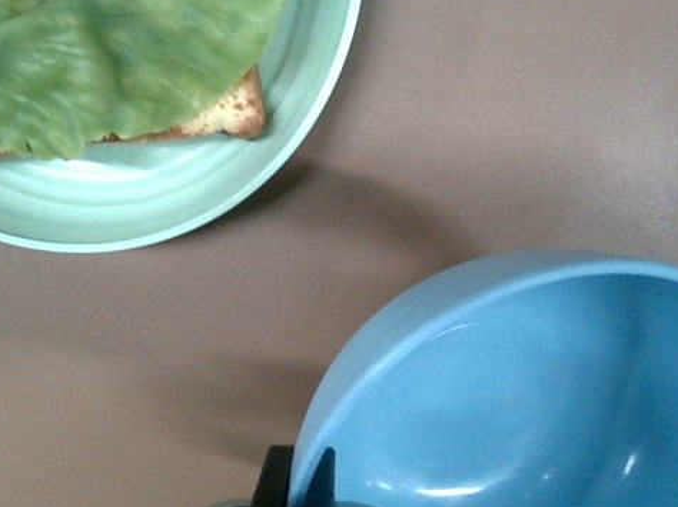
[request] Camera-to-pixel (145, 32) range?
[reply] 6.9 inches
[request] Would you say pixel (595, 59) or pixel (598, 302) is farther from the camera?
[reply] pixel (595, 59)
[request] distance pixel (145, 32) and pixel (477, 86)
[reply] 4.6 inches
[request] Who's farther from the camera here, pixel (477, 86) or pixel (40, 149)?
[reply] pixel (477, 86)
